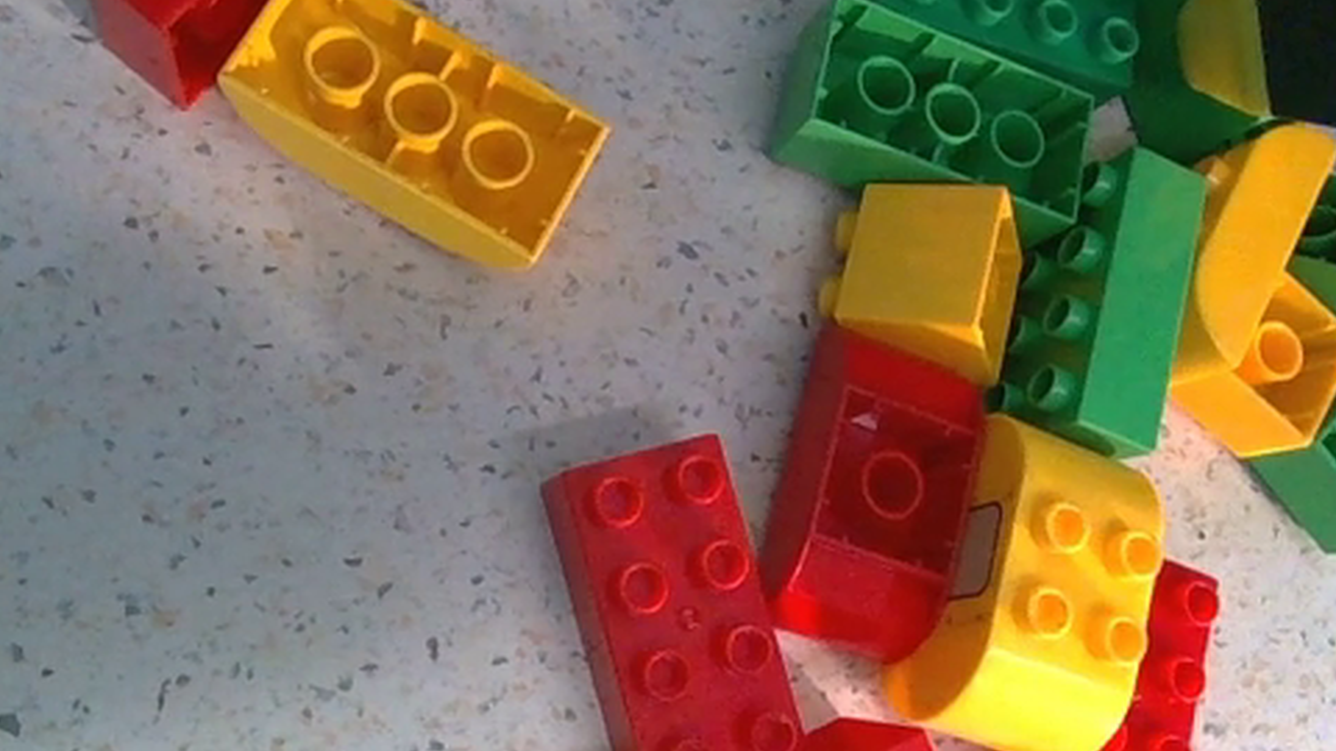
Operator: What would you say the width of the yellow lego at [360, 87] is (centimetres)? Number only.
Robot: 3.5
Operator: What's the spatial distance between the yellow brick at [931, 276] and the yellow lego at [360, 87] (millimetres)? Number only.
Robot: 115
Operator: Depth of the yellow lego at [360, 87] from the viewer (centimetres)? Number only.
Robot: 19.6
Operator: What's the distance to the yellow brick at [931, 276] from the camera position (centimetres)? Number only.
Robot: 21.5
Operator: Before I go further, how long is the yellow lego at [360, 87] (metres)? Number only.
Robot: 0.064
